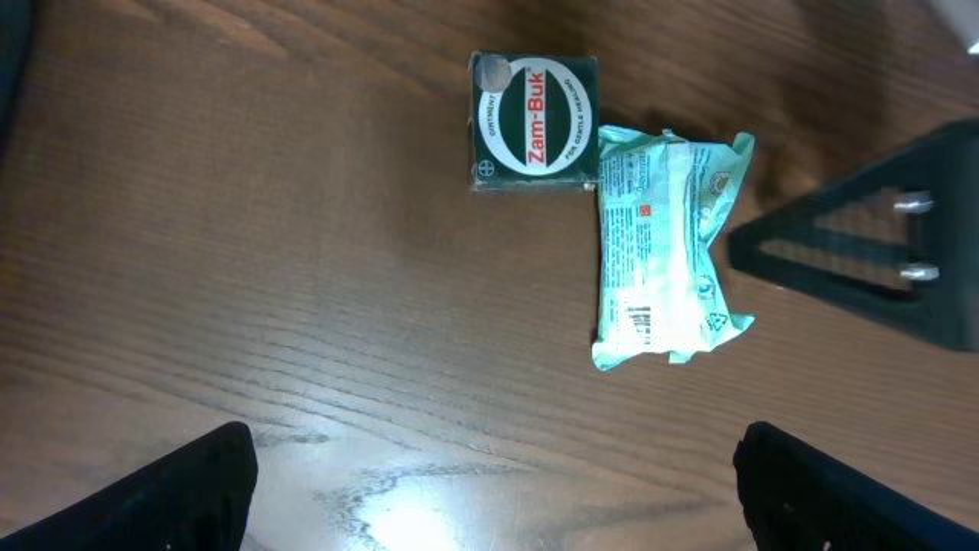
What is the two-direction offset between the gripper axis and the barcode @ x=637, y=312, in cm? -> The sideways and vertical offset from the gripper's axis to the barcode @ x=637, y=312 is 7.0 cm to the right and 5.0 cm down.
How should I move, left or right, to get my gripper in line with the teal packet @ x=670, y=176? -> Looks like right.
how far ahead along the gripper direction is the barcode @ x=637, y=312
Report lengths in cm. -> Something like 13.9 cm.
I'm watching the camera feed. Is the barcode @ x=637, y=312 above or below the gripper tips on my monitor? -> The barcode @ x=637, y=312 appears above the gripper tips in the photo.
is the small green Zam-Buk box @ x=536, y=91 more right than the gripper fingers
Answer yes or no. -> yes
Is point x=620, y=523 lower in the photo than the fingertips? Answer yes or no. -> Yes.
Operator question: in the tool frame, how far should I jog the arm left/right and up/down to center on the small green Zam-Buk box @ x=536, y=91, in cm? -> Shift 2.0 cm to the right and 4.7 cm up.
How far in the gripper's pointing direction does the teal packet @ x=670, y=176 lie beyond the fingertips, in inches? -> Around 6.8 in to go.
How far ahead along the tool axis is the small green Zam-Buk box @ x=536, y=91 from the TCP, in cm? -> The small green Zam-Buk box @ x=536, y=91: 18.2 cm.
